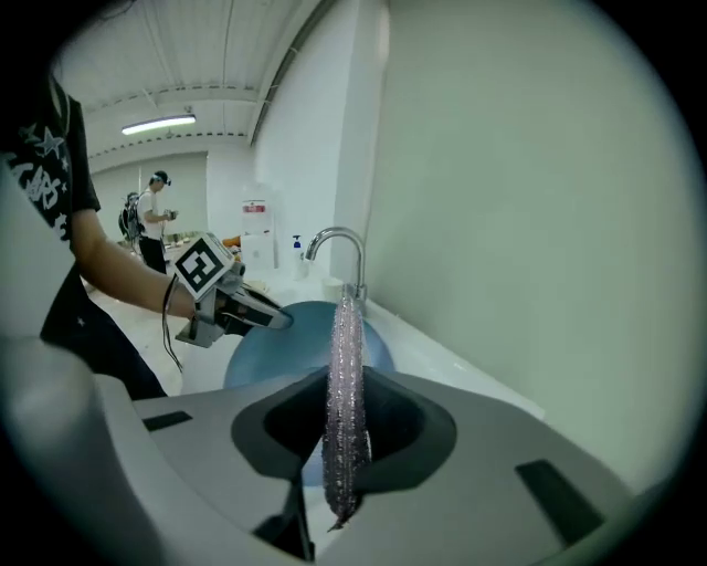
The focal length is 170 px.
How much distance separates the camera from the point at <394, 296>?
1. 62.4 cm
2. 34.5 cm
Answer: 1. 62.4 cm
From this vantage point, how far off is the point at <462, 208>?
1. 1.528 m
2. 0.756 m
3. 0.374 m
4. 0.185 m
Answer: 3. 0.374 m
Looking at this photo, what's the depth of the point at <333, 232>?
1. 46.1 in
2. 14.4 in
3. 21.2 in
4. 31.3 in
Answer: 2. 14.4 in
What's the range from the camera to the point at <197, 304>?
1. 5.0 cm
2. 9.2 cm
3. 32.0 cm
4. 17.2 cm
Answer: 4. 17.2 cm
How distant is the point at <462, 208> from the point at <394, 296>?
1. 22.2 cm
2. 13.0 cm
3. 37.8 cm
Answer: 3. 37.8 cm
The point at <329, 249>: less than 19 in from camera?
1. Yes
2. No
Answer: 2. No
